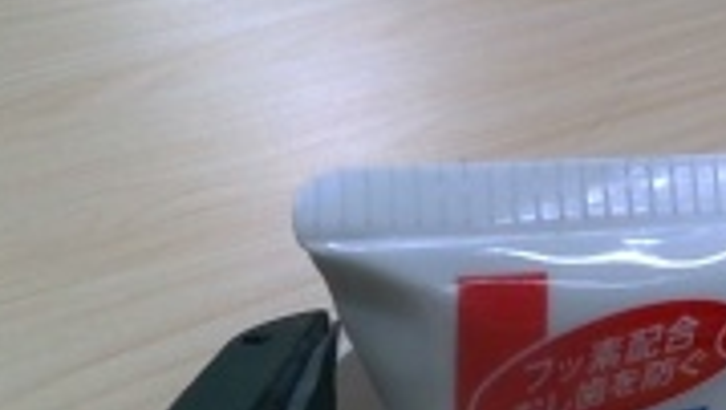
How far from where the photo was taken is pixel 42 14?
0.378 metres

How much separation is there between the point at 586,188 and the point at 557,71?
299 millimetres

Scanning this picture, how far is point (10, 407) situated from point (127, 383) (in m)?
0.029

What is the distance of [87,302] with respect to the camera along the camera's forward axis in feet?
0.878

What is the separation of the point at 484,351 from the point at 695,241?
0.054ft

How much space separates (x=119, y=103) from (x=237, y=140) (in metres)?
0.047

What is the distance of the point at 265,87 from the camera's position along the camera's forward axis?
13.45 inches

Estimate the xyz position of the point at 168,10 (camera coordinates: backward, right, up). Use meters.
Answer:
(-0.380, -0.074, 0.076)

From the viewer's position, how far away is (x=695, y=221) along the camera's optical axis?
58 millimetres

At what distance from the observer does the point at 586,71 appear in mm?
346

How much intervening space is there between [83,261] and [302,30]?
138 millimetres

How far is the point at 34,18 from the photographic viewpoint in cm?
37.7

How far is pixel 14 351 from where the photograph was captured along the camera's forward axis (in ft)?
0.840

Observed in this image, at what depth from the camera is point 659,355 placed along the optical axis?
0.060 m

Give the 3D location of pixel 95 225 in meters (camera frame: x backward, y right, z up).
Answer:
(-0.291, -0.081, -0.007)

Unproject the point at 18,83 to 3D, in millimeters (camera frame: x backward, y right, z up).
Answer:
(-346, -120, 42)

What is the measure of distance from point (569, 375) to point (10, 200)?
0.885ft

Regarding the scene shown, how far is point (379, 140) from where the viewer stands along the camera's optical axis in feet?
1.045
